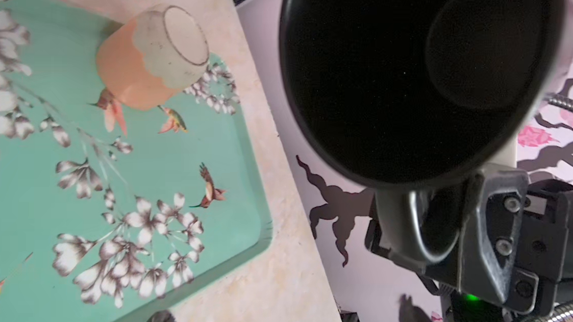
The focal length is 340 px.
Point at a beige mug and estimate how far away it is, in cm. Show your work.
Pixel: (151, 58)
Endpoints: (106, 87), (199, 27)
Size in pixels = sqrt((199 - 106)^2 + (87 - 27)^2) = 111 px
True size: about 12.1 cm
Distance = focal length * true size / size in pixels = 340 * 12.1 / 111 = 37.1 cm
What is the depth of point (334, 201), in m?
0.773
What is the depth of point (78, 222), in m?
0.311
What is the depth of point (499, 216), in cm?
18.3
